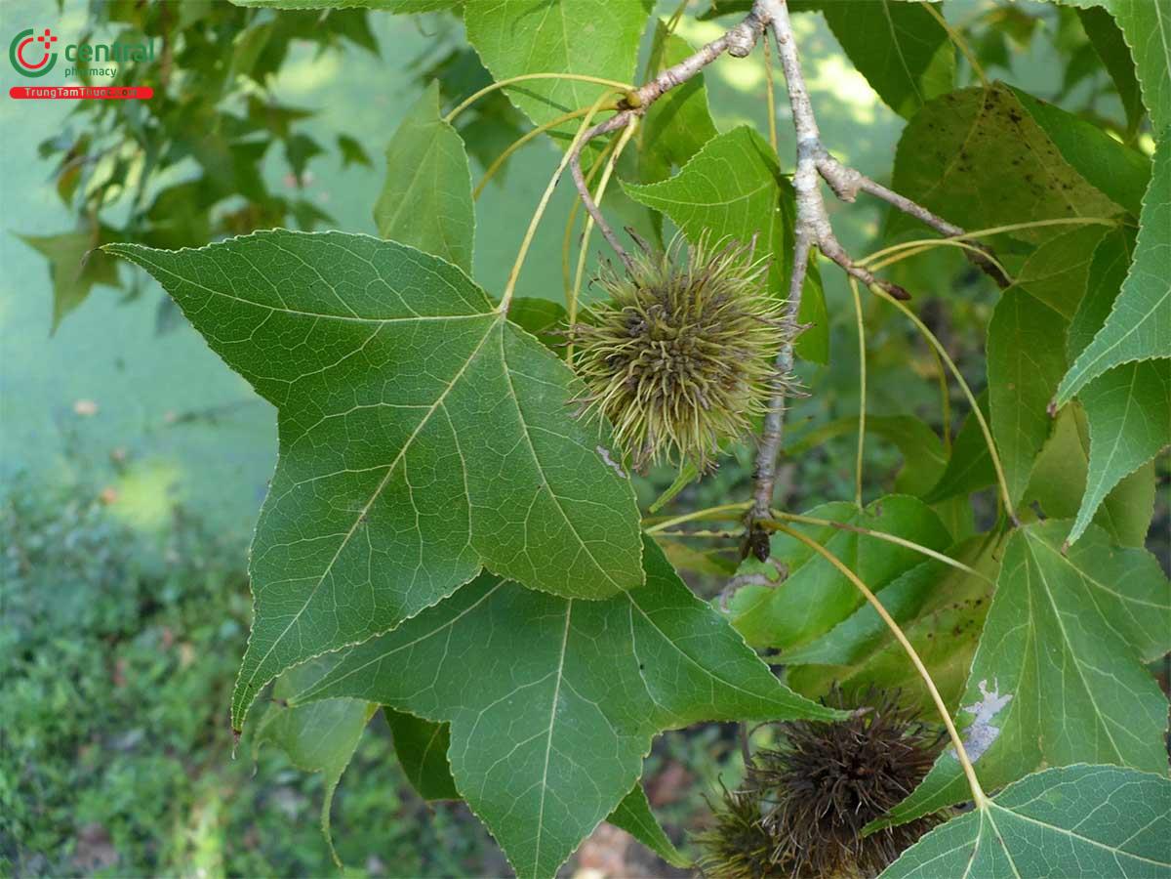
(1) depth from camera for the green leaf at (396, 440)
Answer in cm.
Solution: 26.1 cm.
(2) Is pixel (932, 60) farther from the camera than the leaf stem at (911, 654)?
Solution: Yes.
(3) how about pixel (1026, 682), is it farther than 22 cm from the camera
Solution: Yes.
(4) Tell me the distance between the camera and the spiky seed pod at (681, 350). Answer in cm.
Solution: 27.1 cm.
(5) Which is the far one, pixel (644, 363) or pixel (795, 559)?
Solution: Pixel (795, 559).
